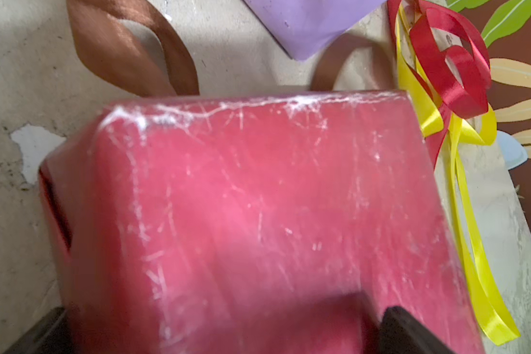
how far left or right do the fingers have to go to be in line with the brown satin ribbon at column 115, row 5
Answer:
48mm left.
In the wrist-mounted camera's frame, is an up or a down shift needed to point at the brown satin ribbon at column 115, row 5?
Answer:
Up.
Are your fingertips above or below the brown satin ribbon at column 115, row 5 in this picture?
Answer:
Below.
